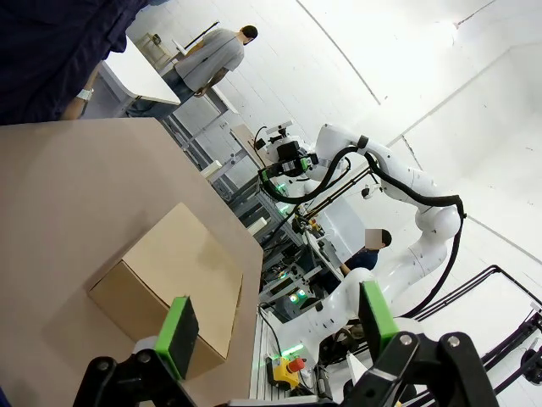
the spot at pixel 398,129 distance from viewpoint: 3730 mm
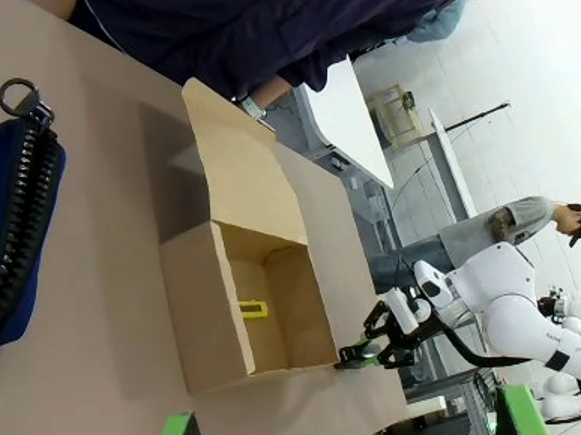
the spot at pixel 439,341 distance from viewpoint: 3446 mm
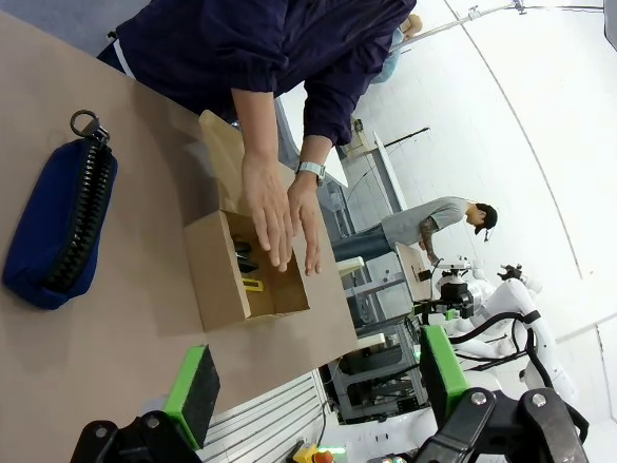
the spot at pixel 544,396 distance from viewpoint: 86 mm
